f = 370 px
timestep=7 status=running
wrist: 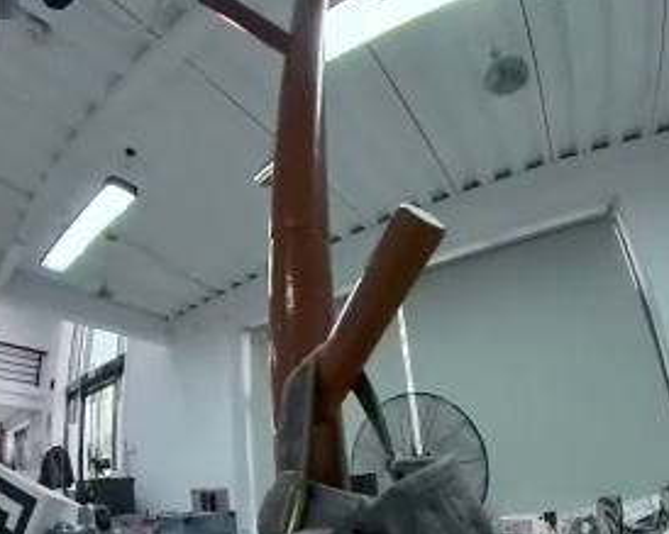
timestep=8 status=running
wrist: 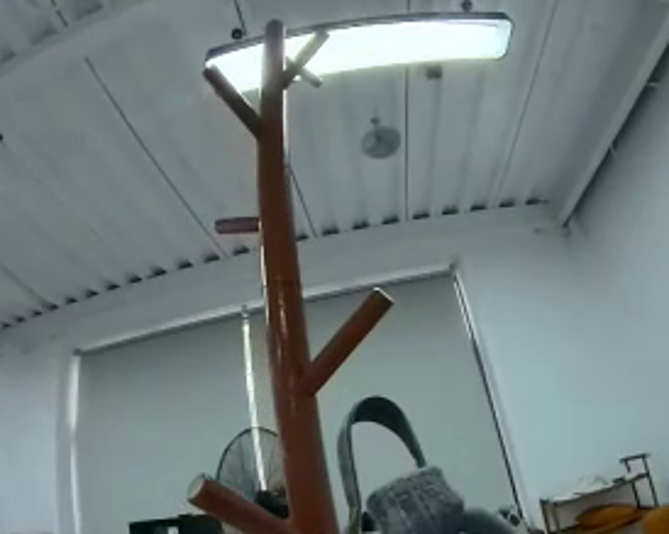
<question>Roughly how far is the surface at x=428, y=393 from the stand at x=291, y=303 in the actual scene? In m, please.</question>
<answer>2.37</answer>
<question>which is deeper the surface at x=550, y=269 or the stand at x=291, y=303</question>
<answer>surface at x=550, y=269</answer>
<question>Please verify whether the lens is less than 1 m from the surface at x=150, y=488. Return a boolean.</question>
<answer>False</answer>
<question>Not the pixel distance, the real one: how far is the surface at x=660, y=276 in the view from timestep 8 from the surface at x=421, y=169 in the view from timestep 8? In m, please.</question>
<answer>1.68</answer>
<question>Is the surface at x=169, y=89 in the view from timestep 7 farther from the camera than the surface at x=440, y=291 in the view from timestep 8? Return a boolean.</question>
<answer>False</answer>
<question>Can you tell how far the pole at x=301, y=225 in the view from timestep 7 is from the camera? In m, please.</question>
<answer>0.20</answer>
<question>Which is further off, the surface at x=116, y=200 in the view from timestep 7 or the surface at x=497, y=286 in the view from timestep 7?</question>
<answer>surface at x=497, y=286 in the view from timestep 7</answer>
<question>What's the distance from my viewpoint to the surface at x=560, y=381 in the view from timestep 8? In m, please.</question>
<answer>2.05</answer>
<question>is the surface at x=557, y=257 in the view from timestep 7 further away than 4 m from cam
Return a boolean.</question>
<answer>False</answer>
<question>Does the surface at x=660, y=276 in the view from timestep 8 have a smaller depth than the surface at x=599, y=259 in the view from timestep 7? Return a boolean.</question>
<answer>True</answer>
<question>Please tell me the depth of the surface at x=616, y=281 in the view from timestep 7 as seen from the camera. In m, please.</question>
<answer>1.95</answer>
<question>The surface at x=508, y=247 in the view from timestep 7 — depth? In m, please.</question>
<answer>2.51</answer>
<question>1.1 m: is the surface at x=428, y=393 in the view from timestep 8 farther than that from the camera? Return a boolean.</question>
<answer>True</answer>
